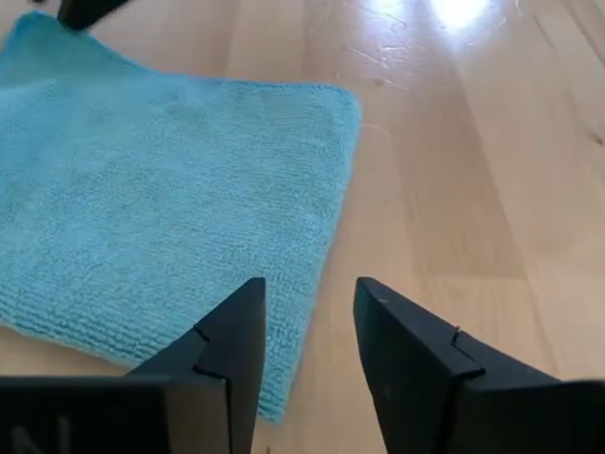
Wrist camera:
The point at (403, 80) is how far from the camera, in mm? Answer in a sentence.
The camera sees the point at (403, 80) at a depth of 256 mm.
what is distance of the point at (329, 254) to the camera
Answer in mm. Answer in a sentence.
The camera sees the point at (329, 254) at a depth of 180 mm.
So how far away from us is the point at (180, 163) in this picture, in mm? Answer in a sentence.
In camera coordinates, the point at (180, 163) has a depth of 200 mm.
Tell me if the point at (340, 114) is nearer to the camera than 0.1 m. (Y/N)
N
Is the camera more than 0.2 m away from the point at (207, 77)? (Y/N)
Y
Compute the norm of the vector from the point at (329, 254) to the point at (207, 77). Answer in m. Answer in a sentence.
As the crow flies, the point at (329, 254) to the point at (207, 77) is 0.140 m.
